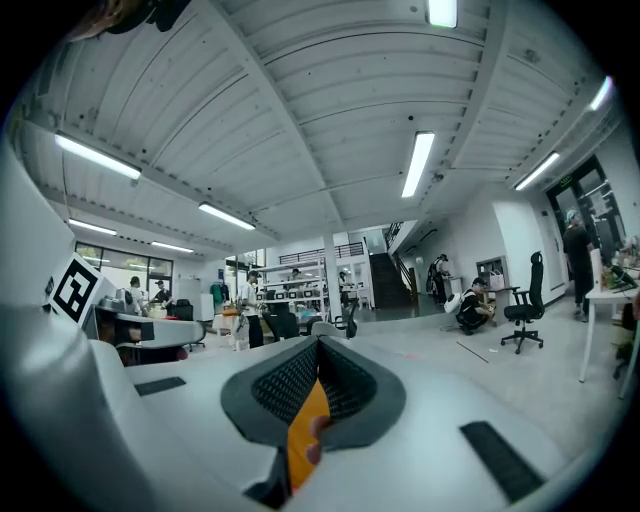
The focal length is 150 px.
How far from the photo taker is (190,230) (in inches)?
121.58

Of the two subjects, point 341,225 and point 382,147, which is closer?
point 382,147

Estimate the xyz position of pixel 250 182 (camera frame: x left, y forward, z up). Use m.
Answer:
(1.098, 2.085, 1.224)

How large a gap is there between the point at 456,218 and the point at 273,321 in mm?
4843

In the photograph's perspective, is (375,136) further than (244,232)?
No

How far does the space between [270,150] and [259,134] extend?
10.23 inches

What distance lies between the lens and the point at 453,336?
2.077 meters

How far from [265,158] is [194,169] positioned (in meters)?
1.035

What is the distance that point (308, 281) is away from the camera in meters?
3.356

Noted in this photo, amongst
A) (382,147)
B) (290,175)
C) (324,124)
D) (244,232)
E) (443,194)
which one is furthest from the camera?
(244,232)

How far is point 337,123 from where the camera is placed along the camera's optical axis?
1.314m

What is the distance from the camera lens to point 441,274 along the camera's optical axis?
145.73 inches

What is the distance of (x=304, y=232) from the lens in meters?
4.020

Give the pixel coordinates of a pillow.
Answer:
[299, 432]

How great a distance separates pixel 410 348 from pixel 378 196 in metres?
2.898

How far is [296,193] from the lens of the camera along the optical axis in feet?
8.330

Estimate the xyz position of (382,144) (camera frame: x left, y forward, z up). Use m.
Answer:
(-0.796, 1.589, 1.502)

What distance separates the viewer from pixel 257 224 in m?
3.414
